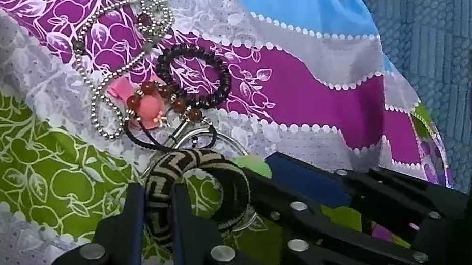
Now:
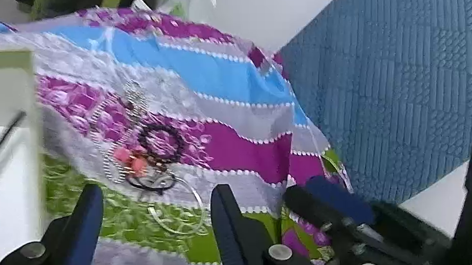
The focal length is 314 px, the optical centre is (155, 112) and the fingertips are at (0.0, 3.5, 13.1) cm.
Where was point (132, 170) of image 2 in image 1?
[138, 117]
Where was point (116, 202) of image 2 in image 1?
[104, 174]
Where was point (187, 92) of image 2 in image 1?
[234, 4]
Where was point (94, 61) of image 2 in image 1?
out of view
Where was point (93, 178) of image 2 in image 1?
[61, 129]
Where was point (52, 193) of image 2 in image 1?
out of view
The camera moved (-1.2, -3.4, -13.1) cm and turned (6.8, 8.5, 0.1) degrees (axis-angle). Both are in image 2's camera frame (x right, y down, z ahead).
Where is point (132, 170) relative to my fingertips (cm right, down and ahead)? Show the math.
Same point in image 1: (138, 117)
Lens distortion: small
Corrected for the turn = (138, 117) rotated by (-6.8, -8.5, -0.1) degrees = (90, 155)
Parallax in x = 90 - 132 = -42 px
Pixels from centre = 90 - 155 = -65 px
Depth = (focal length * move right - pixels from centre * move ahead) / parallax = (314 * (-1.2) - (-65) * (-13.1)) / (-42) = (-376.8 - 851.5) / (-42) = -1228.3 / (-42) = 29.2 cm
Right of the camera ≈ -2.3 cm
Down from the camera ≈ 5.6 cm
Offset = (right, down, depth) - fingertips = (-2.3, 5.6, 29.2) - (0.0, 3.5, 13.1) = (-2.3, 2.1, 16.1) cm
Between the fingers? no
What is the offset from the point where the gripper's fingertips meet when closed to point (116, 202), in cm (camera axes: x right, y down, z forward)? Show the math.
Same point in image 1: (104, 174)
Lens distortion: small
Corrected for the turn = (104, 174) rotated by (-6.8, -8.5, -0.1) degrees = (52, 217)
Parallax in x = 52 - 116 = -64 px
Pixels from centre = 52 - 155 = -103 px
Depth = (focal length * move right - pixels from centre * move ahead) / parallax = (314 * (-1.2) - (-103) * (-13.1)) / (-64) = (-376.8 - 1349.3) / (-64) = -1726.1 / (-64) = 27.0 cm
Right of the camera ≈ -3.5 cm
Down from the camera ≈ 8.1 cm
Offset = (right, down, depth) - fingertips = (-3.5, 8.1, 27.0) - (0.0, 3.5, 13.1) = (-3.5, 4.6, 13.9) cm
Between the fingers? no
